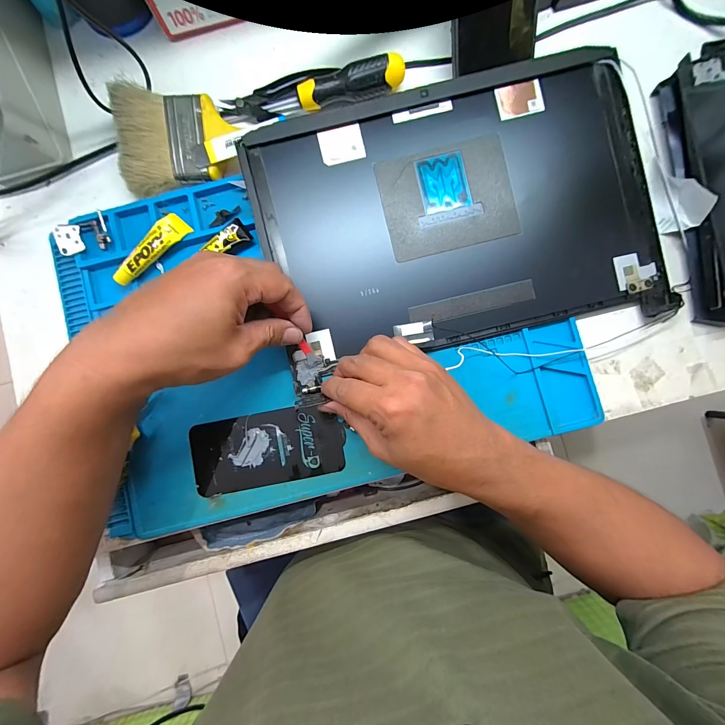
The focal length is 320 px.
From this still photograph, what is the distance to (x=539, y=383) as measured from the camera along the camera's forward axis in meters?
0.298

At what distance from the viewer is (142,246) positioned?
0.294 meters

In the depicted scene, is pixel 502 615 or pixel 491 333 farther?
pixel 491 333

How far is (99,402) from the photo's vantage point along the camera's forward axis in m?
0.180

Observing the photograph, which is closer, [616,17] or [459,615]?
[459,615]

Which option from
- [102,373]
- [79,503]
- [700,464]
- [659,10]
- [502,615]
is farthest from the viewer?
[700,464]

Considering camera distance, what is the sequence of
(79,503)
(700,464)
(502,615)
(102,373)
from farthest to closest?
(700,464) > (502,615) > (79,503) > (102,373)

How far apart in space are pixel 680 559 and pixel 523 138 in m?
0.376

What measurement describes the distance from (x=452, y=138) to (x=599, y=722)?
1.378ft

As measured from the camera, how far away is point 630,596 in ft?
0.824

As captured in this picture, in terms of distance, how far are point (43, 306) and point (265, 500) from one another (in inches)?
11.95

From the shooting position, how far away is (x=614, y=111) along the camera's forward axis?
30.0 centimetres

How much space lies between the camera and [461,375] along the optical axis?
0.992ft

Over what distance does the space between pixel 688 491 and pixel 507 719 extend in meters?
1.302

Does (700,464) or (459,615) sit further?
(700,464)

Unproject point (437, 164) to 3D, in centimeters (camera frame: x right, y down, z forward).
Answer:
(7.0, -18.7, 29.8)

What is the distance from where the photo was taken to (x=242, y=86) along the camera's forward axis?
356 millimetres

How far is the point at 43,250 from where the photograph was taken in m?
0.331

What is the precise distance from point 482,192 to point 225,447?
34.3 cm

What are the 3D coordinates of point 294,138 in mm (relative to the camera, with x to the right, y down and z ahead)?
(-64, -211, 298)

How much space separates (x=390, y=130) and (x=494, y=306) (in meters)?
0.192

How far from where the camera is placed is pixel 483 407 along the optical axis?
0.301 m

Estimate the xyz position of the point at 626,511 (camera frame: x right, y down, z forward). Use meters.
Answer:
(0.207, 0.116, 0.249)
